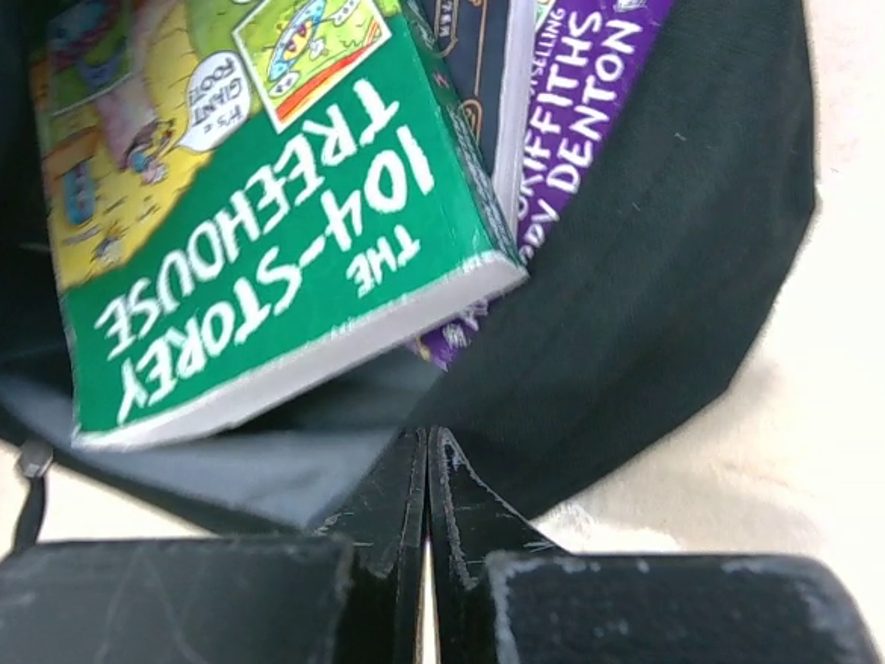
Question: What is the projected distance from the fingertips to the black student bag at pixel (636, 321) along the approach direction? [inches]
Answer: 0.9 in in the pointing direction.

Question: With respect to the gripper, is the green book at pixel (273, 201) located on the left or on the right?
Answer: Left, judging by the image.

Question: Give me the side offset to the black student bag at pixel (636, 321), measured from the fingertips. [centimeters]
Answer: Just about 5.2 cm right.

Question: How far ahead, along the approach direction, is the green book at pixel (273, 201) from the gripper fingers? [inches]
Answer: It's 2.1 in.

